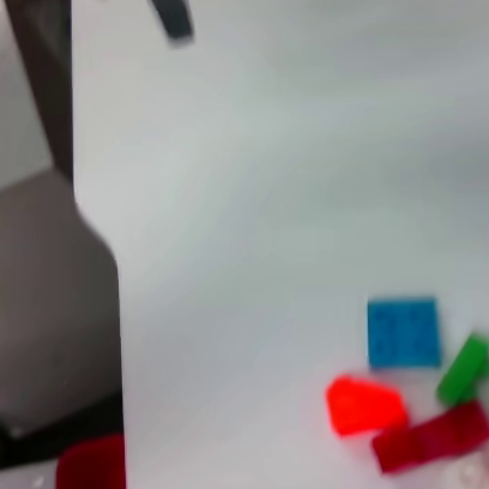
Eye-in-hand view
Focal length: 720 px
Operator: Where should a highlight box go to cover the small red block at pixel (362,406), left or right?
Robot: Right
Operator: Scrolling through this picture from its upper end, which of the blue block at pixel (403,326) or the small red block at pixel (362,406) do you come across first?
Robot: The blue block
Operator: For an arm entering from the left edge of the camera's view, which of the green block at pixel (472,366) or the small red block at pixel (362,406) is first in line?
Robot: The small red block
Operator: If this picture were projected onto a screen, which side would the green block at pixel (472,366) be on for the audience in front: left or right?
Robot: Right
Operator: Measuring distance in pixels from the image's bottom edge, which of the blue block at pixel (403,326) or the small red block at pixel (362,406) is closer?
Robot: The small red block
